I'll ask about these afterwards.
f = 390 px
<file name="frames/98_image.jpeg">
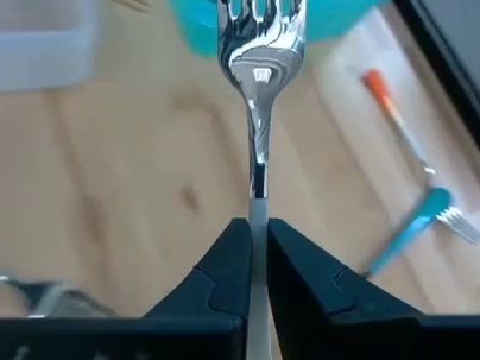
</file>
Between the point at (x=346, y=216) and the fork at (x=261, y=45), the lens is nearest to the fork at (x=261, y=45).
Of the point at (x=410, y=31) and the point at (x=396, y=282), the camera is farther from the point at (x=410, y=31).
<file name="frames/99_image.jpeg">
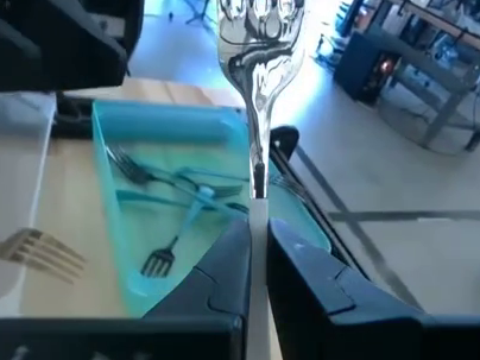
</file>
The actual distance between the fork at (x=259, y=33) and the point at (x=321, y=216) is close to 16 inches.
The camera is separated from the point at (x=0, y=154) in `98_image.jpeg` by 10 inches.
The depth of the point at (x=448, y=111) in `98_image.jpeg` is 15 inches.
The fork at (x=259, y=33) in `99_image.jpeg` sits 4 inches from the camera.
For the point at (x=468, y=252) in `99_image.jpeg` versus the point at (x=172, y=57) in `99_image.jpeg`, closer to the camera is the point at (x=468, y=252) in `99_image.jpeg`.
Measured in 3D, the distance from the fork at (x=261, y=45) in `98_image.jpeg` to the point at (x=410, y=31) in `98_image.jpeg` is 14 inches.
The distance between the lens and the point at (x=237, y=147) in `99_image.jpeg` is 20 inches.
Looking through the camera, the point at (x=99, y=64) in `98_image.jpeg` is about 12 inches away.
